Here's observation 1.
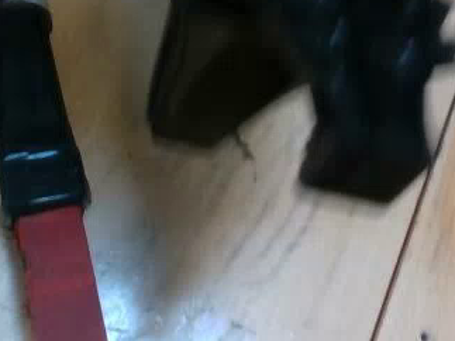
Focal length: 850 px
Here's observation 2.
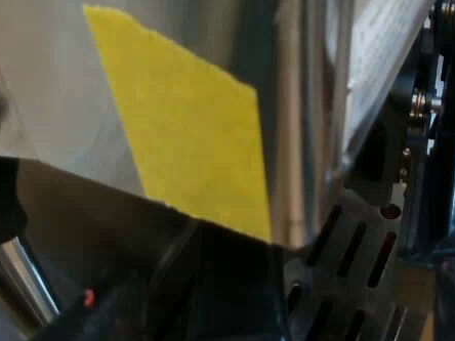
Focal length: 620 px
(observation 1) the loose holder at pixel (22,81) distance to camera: 27.1 centimetres
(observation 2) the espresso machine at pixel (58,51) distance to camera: 10.0 centimetres
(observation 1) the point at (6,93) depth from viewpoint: 26.9 centimetres
